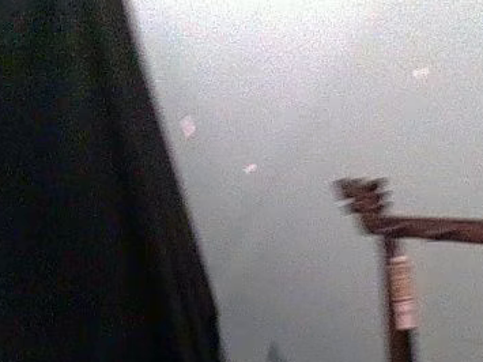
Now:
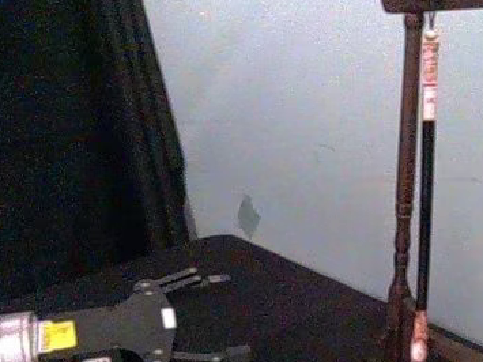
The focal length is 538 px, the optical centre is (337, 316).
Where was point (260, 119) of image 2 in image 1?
[280, 278]
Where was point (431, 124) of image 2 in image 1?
[408, 332]
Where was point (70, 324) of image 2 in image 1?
out of view
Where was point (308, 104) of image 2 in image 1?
[321, 267]
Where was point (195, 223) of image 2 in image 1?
out of view
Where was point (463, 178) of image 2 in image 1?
[464, 340]
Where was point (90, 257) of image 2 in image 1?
out of view
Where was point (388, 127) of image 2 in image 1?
hidden
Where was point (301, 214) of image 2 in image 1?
out of view
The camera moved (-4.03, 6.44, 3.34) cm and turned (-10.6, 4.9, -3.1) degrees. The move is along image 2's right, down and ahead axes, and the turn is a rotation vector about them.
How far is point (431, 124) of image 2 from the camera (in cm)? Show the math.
Same point in image 1: (408, 332)
Lens distortion: small
Without the rotation = (408, 332) rotated by (10.6, -4.9, 3.1) degrees = (364, 235)
Disparity in y = 235 − 124 = 111 px
Pixels from centre = 235 − 316 = -81 px
Depth = (focal length × move down − pixels from centre × move ahead) ÷ disparity = (538 × 6.44 − (-81) × 3.34) ÷ 111 = (3464.72 − (-270.54)) ÷ 111 = 3735.26 ÷ 111 = 33.7 cm
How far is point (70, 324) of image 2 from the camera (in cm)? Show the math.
Same point in image 1: out of view, so can't triangulate
Depth ≈ 39.8 cm
